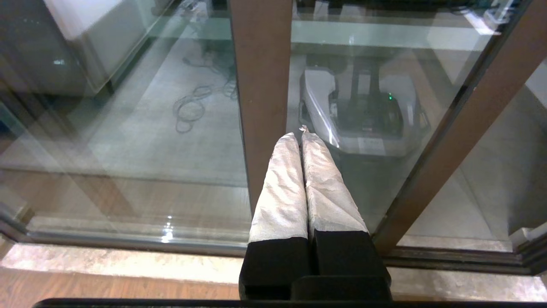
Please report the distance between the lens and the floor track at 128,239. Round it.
1.13 m
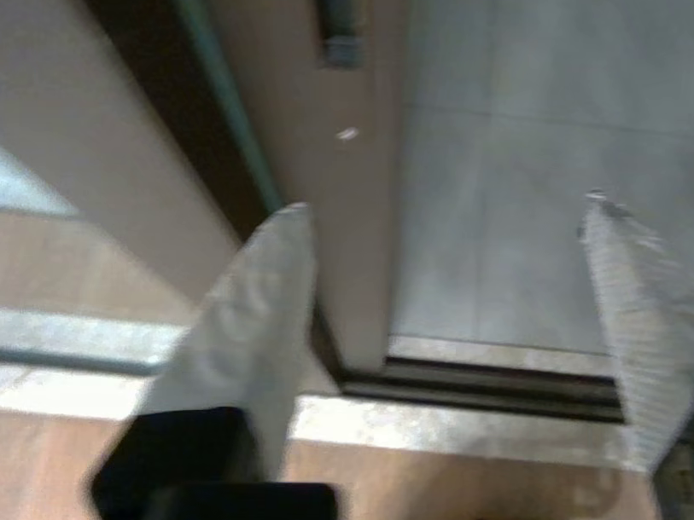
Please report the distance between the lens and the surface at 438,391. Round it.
1.17 m
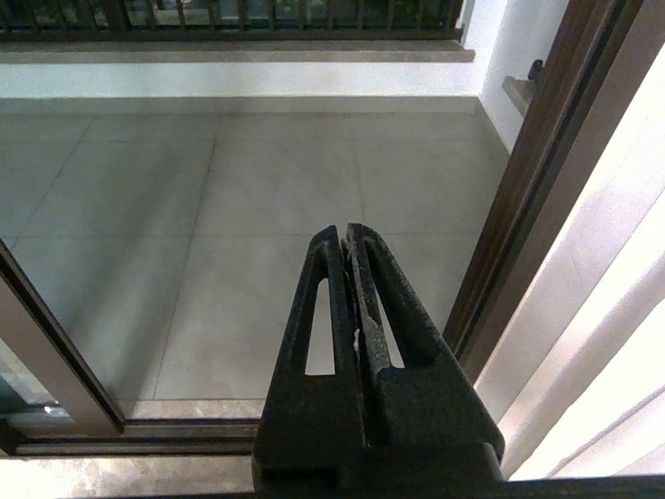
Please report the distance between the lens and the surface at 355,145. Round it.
1.82 m
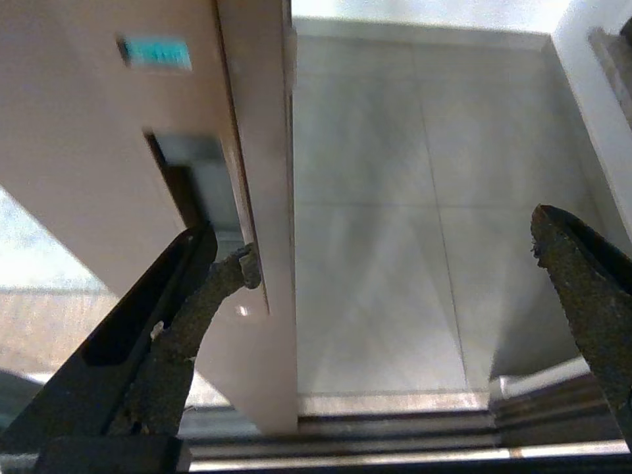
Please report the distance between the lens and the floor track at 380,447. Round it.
0.99 m
